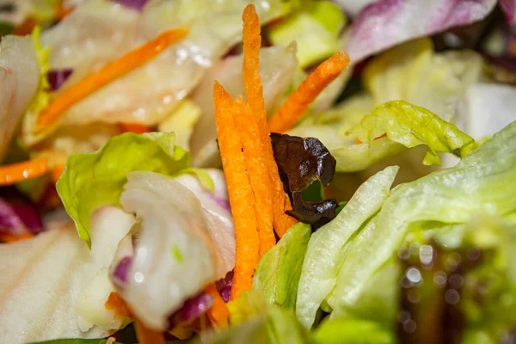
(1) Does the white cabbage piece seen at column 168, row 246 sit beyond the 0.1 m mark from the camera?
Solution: Yep.
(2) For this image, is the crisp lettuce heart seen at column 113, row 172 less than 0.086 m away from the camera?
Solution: Nope.
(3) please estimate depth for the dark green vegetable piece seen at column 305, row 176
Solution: 0.137 m.
